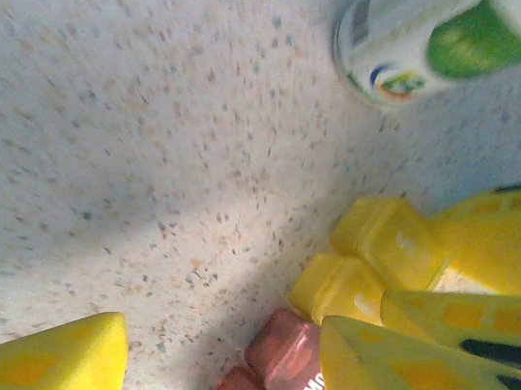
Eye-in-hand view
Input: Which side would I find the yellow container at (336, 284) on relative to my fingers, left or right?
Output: Right.
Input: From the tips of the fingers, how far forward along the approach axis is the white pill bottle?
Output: About 0.060 m.
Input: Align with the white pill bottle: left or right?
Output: Right.
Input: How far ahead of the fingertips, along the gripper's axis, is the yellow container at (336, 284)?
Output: About 0.040 m.
